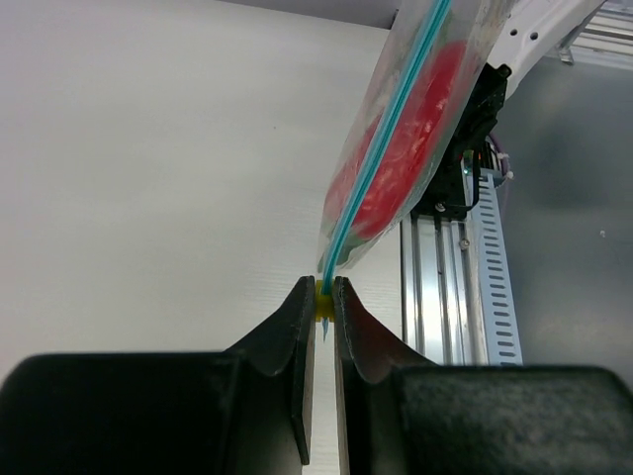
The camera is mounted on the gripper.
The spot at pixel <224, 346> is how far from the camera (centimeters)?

Looks like 37.9 centimeters.

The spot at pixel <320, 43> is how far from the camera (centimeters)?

Somewhere near 60.0 centimeters.

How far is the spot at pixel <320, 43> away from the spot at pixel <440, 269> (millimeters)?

Estimated: 397 millimeters.

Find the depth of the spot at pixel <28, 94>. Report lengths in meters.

The camera is 0.484 meters from the spot at pixel <28, 94>.

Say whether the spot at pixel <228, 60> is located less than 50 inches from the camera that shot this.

yes

